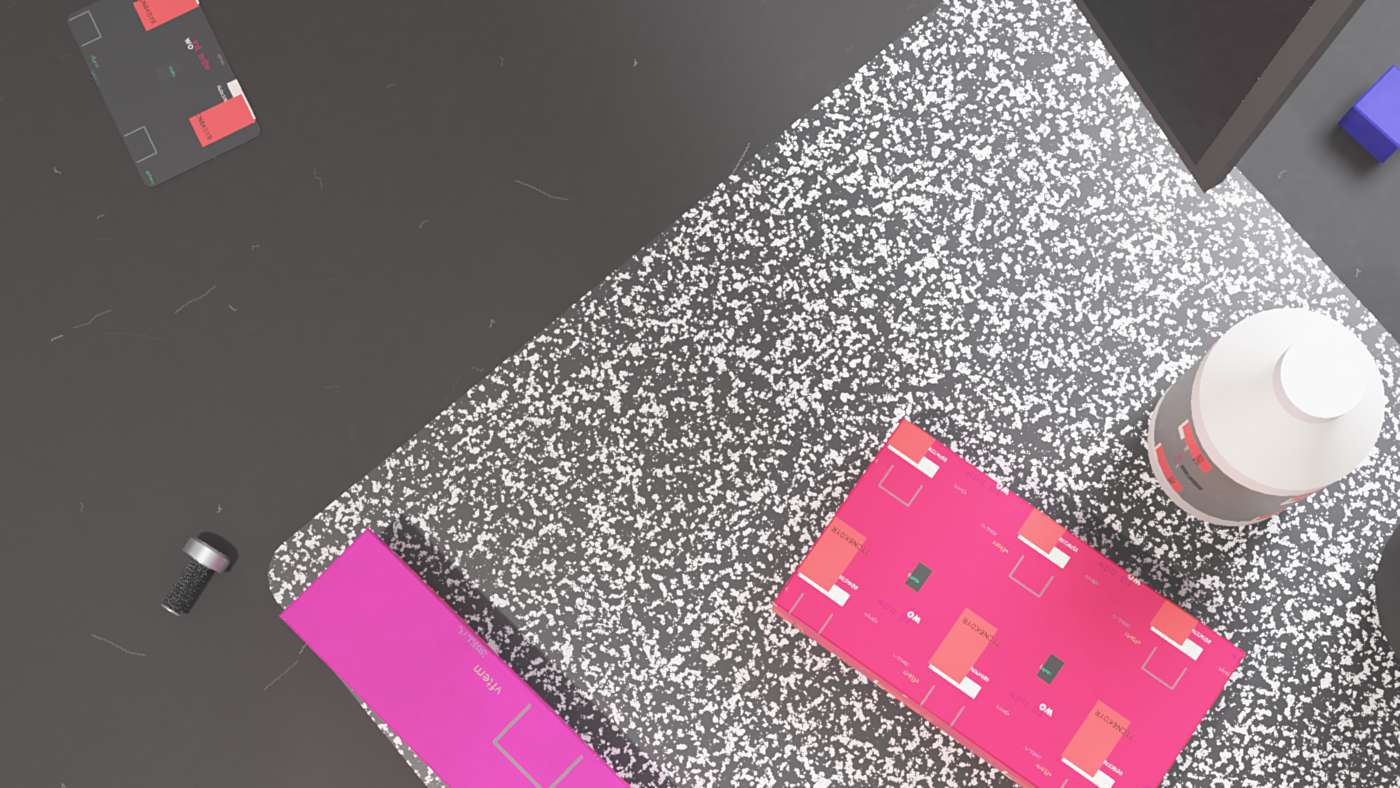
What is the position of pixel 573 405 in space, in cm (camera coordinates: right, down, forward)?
(-5.3, 0.5, 96.8)

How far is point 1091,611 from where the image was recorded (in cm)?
91.5

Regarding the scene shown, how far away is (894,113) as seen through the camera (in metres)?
0.990

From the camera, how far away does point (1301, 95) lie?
0.990 meters

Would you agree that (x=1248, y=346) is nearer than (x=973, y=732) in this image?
Yes

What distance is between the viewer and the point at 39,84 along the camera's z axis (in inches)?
39.21

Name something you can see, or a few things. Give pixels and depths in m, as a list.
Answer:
- bolt (195,573): 0.945 m
- bottle (1266,418): 0.834 m

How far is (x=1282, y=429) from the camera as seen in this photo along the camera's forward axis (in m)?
0.833

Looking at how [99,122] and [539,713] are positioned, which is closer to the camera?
[539,713]

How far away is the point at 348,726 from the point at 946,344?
0.291 metres

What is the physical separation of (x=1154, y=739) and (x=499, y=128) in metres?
0.370

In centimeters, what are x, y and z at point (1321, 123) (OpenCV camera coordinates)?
(26.3, -11.5, 98.7)

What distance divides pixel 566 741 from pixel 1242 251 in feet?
1.141

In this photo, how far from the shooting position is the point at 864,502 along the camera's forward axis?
92.4 cm

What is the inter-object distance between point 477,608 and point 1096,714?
25.2 cm

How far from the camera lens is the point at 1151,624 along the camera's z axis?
914 millimetres

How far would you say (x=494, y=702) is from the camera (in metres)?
0.909
